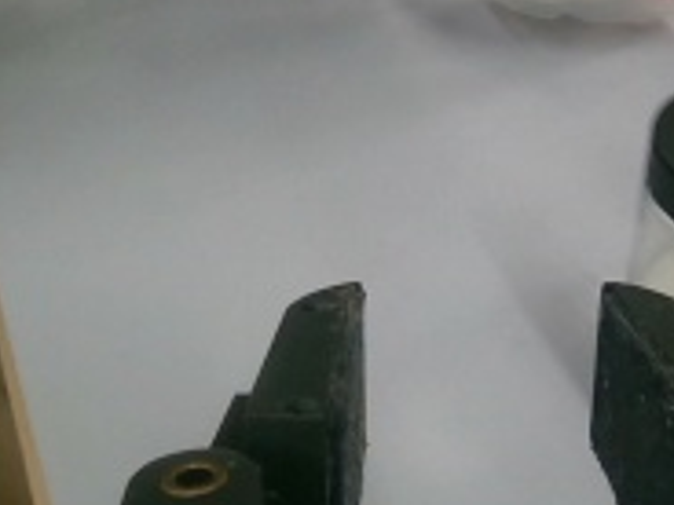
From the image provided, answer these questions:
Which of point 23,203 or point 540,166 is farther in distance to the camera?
point 23,203

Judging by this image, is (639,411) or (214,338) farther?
(214,338)

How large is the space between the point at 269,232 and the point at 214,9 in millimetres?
136

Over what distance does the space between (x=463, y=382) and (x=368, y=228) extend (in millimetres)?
71

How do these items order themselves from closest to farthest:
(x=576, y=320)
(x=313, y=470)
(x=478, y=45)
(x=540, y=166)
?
(x=313, y=470) → (x=576, y=320) → (x=540, y=166) → (x=478, y=45)

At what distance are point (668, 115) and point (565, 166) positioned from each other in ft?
0.336

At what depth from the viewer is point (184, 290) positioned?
11.36 inches

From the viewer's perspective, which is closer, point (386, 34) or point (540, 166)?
point (540, 166)

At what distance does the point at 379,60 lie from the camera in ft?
1.100

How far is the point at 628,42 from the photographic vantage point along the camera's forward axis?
31.2 centimetres

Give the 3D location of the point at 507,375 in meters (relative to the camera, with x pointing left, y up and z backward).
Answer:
(-0.053, -0.038, -0.240)

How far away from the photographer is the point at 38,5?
41.1 centimetres

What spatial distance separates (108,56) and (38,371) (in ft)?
0.521

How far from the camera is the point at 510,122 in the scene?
0.985ft

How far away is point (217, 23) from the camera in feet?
1.222

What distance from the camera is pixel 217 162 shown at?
0.322 meters

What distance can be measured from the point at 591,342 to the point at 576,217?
4.9 centimetres

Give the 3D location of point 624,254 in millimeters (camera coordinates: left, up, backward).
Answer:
(-95, -1, -256)

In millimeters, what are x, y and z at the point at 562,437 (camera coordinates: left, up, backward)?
(-66, -54, -224)

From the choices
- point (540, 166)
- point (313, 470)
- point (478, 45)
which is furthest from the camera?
point (478, 45)

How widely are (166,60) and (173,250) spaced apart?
0.106 meters

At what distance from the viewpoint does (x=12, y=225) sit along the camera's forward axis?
0.328m

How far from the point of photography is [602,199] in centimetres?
27.0
